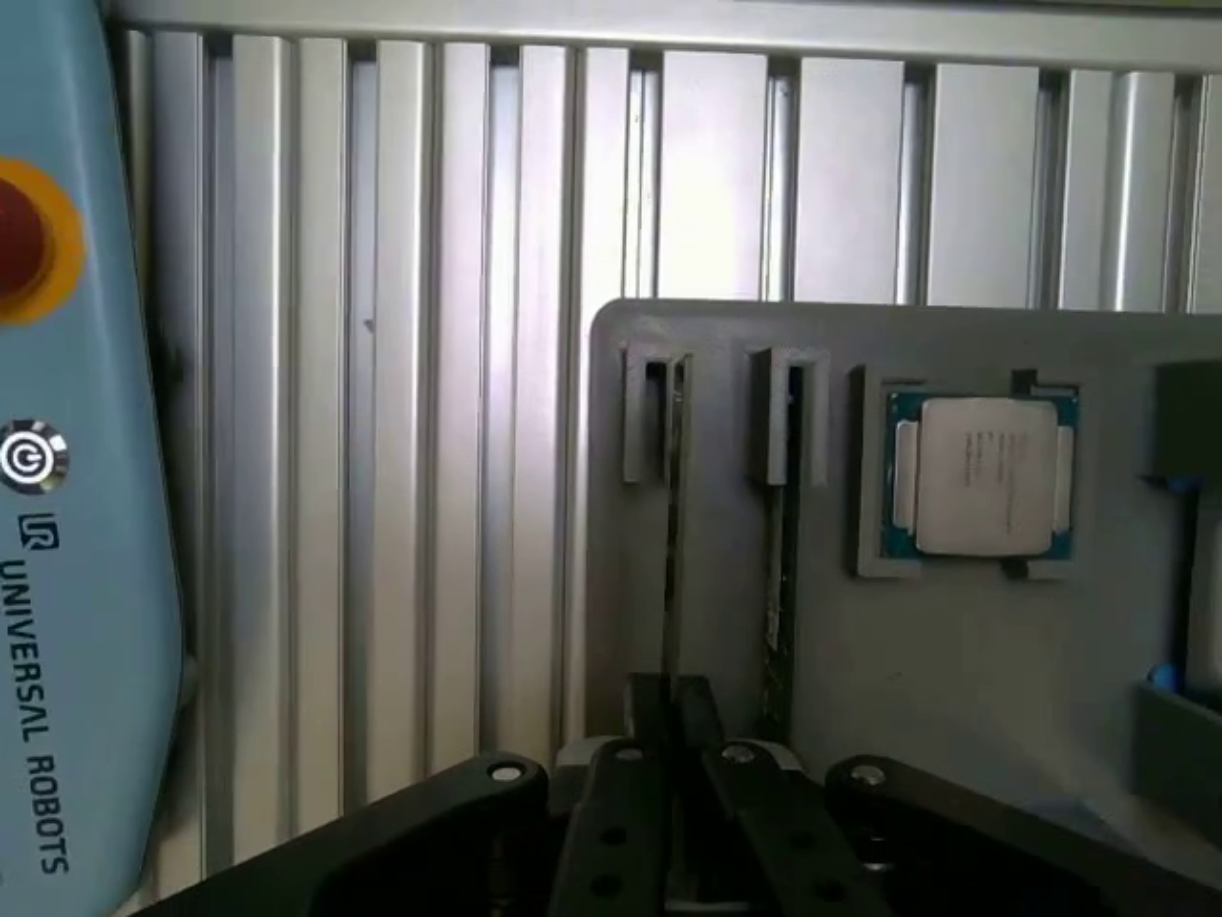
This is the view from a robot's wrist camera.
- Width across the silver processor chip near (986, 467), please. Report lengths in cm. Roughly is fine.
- 4 centimetres
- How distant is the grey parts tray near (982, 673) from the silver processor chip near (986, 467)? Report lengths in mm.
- 62 millimetres
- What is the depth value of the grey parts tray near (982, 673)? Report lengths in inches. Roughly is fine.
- 8 inches
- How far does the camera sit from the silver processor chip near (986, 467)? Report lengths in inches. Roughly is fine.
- 8 inches
